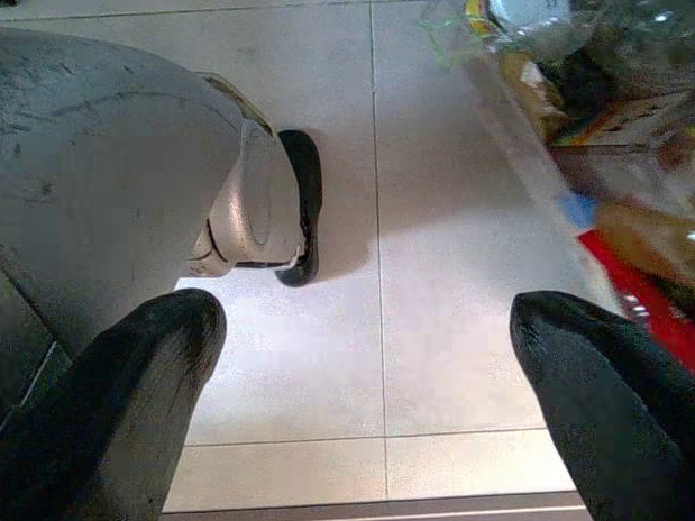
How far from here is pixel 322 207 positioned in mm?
614

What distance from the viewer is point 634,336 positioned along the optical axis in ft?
0.237

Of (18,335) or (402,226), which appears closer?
(18,335)

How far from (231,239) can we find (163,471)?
163 millimetres

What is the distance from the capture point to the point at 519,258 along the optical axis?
24.27 inches

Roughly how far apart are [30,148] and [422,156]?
0.541 meters

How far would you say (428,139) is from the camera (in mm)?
591

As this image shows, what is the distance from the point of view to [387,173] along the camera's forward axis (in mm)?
606

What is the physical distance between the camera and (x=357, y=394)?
0.659 metres

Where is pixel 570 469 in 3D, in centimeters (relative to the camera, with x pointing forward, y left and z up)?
(8.5, -4.1, -3.9)

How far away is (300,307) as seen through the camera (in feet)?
2.054

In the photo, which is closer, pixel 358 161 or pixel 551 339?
pixel 551 339

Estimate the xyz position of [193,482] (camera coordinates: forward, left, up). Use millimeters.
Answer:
(694, 235, -339)

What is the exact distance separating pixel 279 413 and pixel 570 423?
25.00 inches

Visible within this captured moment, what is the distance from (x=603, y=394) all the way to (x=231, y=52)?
24.11 inches

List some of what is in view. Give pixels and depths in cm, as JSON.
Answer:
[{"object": "tiled floor", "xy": [435, 274], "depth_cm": 62.2}]

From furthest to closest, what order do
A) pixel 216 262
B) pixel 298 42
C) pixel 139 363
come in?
pixel 298 42
pixel 216 262
pixel 139 363

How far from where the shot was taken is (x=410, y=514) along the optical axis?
650 mm
